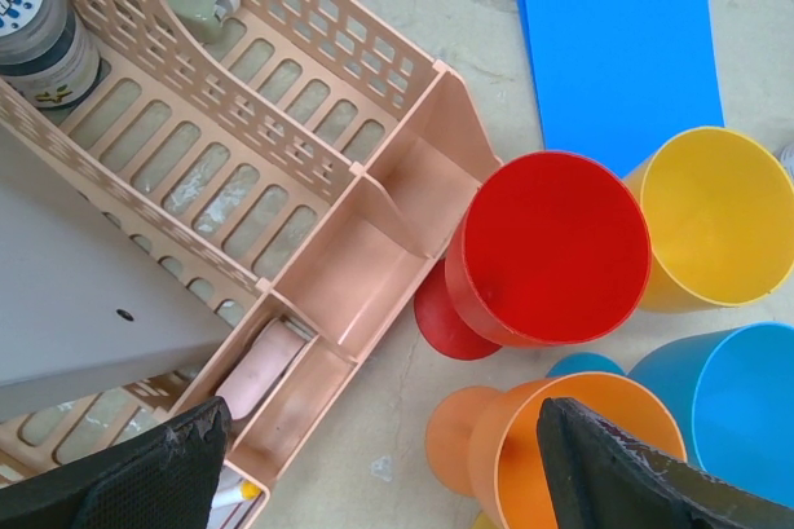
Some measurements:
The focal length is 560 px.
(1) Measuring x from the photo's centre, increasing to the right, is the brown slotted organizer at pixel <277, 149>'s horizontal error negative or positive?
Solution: negative
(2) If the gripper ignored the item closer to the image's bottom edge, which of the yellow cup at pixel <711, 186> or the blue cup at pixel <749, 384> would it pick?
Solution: the yellow cup
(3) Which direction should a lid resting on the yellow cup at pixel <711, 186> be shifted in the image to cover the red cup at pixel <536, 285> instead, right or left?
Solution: left
